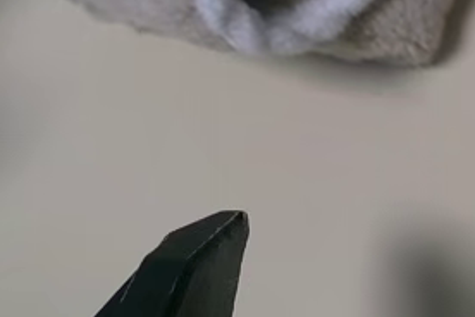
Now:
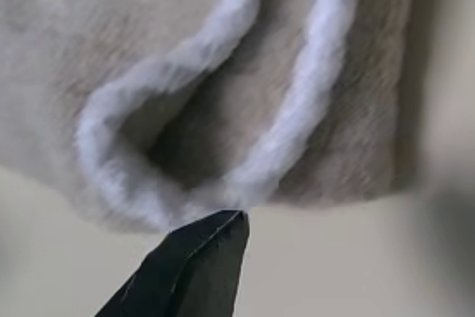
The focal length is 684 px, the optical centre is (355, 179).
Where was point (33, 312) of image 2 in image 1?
[26, 205]
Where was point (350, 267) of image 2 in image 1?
[387, 132]
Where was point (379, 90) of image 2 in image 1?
out of view
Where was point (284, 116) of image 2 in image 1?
out of view
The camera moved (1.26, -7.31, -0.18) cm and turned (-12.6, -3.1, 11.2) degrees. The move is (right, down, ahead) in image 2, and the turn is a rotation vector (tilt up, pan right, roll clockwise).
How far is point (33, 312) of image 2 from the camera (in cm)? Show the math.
In image 1: (26, 205)
Lens distortion: small
Without the rotation = (26, 205) rotated by (12.6, 3.1, -11.2) degrees = (65, 115)
Shift in y = 115 − 312 = -197 px
Pixels from centre = 115 − 179 = -64 px
Depth = (focal length × move down − pixels from centre × move ahead) ÷ shift = (684 × (-7.31) − (-64) × (-0.18)) ÷ (-197) = (-5000.04 − 11.52) ÷ (-197) = -5011.56 ÷ (-197) = 25.4 cm
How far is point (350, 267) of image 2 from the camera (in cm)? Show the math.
In image 1: (387, 132)
Lens distortion: small
Without the rotation = (387, 132) rotated by (12.6, 3.1, -11.2) degrees = (401, -33)
Shift in y = -33 − 267 = -300 px
Pixels from centre = -33 − 179 = -212 px
Depth = (focal length × move down − pixels from centre × move ahead) ÷ shift = (684 × (-7.31) − (-212) × (-0.18)) ÷ (-300) = (-5000.04 − 38.16) ÷ (-300) = -5038.2 ÷ (-300) = 16.8 cm
